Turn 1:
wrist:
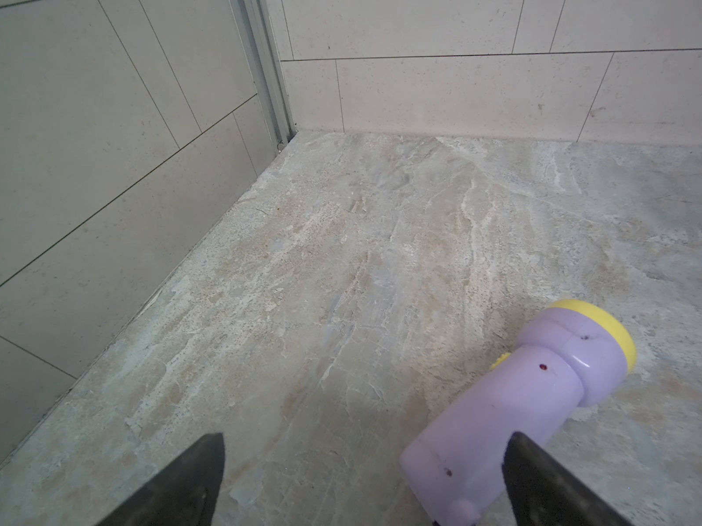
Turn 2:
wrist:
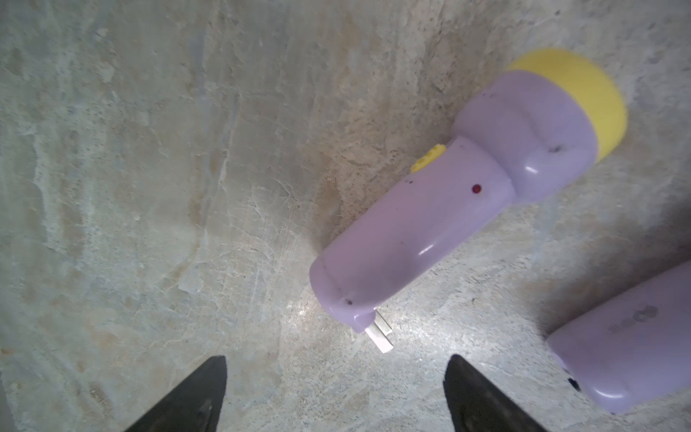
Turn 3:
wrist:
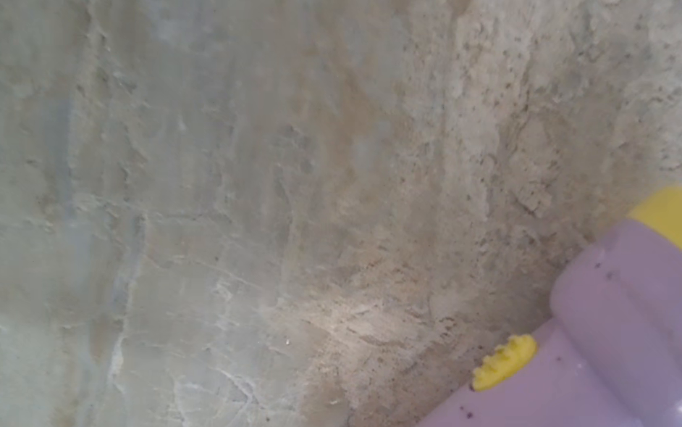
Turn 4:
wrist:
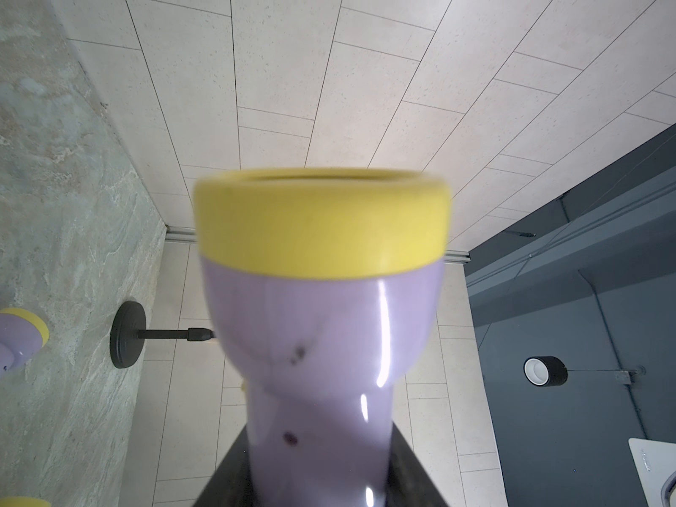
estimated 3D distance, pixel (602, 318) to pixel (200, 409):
3005 mm
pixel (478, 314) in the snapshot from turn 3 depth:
119 mm
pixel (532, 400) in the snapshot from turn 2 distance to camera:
151 mm
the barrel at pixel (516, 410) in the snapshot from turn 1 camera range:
123 mm
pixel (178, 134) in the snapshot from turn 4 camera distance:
491 mm
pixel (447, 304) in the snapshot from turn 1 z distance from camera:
202 mm
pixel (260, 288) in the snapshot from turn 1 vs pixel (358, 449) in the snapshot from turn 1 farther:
Pixel (260, 288) in the snapshot from turn 1
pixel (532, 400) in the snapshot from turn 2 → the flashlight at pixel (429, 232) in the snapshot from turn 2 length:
142 mm
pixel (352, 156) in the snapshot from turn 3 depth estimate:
121 mm
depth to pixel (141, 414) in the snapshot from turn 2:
177 mm
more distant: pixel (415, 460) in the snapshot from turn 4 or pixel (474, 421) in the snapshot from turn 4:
Pixel (474, 421) in the snapshot from turn 4
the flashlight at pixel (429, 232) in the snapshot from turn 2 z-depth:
97 mm
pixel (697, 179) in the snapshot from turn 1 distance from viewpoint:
252 mm
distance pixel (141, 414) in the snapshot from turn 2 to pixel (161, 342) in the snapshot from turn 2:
66 mm
